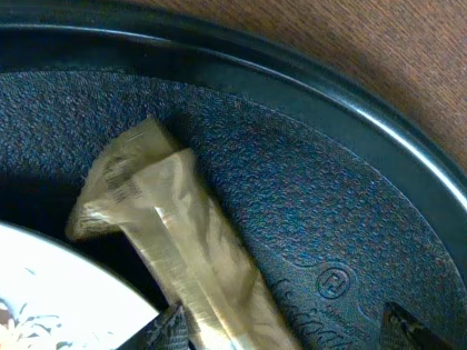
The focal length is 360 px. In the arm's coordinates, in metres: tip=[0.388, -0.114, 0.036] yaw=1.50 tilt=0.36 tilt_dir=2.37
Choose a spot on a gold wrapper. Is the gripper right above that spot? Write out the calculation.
Gold wrapper: at (191, 256)
Going straight down, the gripper lands at: (256, 262)
Gap right in the picture ≈ -0.024 m
Gap up in the picture ≈ 0.009 m
Picture right, in the arm's axes = (cos(yaw), sin(yaw)) = (cos(1.50), sin(1.50)) = (0.071, 0.997)
Picture up, in the arm's axes = (-sin(yaw), cos(yaw)) = (-0.997, 0.071)
Move = gap right · picture right + gap up · picture up = -0.024 · (0.071, 0.997) + 0.009 · (-0.997, 0.071) = (-0.011, -0.023) m
Target = tip + move = (0.388, -0.114) + (-0.011, -0.023) = (0.377, -0.137) m
Distance to move = √((-0.011)² + (-0.023)²) = 0.025 m
Lined up (within 0.02 m)? 0.025 ≥ 0.02, so no
